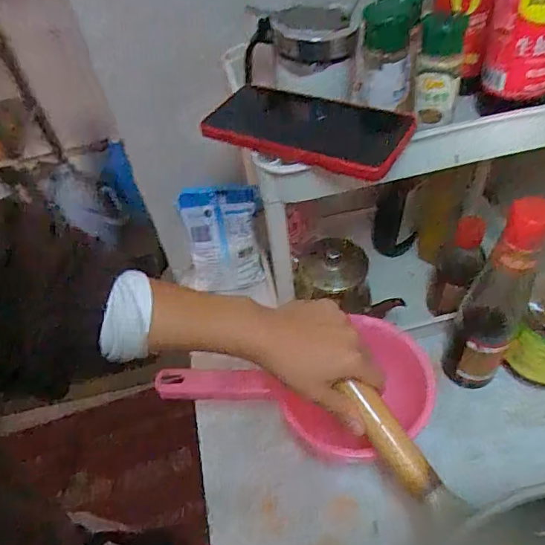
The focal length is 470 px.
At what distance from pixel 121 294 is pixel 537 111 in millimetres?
346

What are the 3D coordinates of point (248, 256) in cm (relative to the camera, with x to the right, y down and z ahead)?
(-3.1, -2.1, 63.5)

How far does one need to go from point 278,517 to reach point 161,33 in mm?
620

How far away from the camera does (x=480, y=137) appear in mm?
372

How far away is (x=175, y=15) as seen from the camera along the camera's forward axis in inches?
23.83

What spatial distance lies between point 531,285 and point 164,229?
1.795 ft

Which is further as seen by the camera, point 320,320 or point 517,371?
point 517,371

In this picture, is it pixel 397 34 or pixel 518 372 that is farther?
pixel 518 372

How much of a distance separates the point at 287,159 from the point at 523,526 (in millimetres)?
347

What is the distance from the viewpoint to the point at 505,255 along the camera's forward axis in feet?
1.287

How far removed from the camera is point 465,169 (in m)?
0.574

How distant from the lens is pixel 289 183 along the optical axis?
0.374m

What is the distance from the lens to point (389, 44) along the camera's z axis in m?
0.381

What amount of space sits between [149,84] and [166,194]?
0.208m

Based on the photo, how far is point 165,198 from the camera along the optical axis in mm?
728

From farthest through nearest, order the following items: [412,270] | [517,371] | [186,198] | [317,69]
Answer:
[412,270], [186,198], [517,371], [317,69]

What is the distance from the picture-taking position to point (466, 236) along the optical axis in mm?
644

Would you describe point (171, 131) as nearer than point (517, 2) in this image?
No

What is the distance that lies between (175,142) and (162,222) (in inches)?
7.34

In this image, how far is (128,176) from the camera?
0.591 meters

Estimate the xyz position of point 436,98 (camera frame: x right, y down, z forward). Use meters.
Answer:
(0.137, -0.145, 0.392)

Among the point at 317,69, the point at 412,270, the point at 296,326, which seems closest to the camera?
the point at 296,326

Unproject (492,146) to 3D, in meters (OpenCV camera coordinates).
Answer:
(0.180, -0.103, 0.381)
